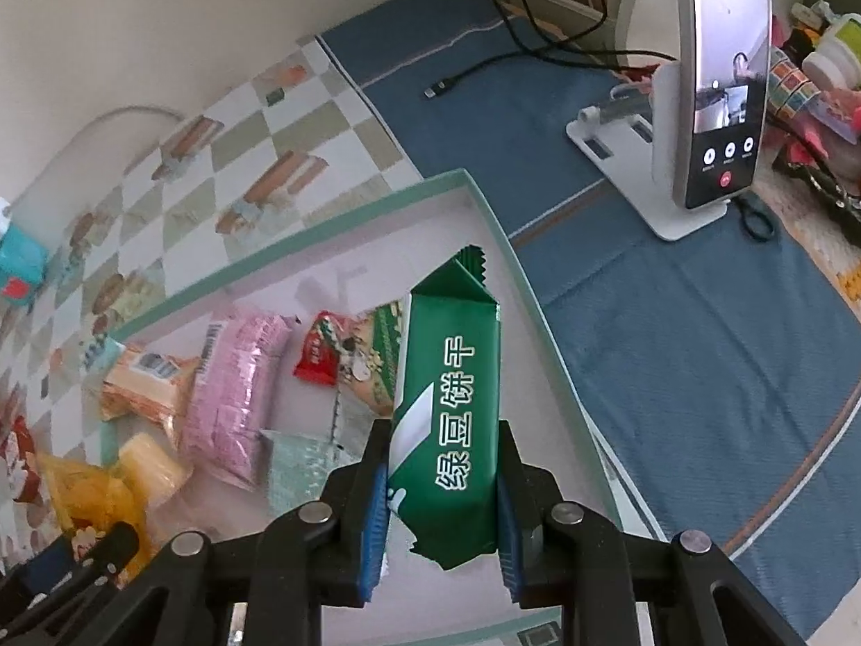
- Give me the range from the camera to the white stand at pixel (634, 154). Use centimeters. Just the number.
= 25
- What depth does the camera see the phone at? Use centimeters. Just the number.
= 16
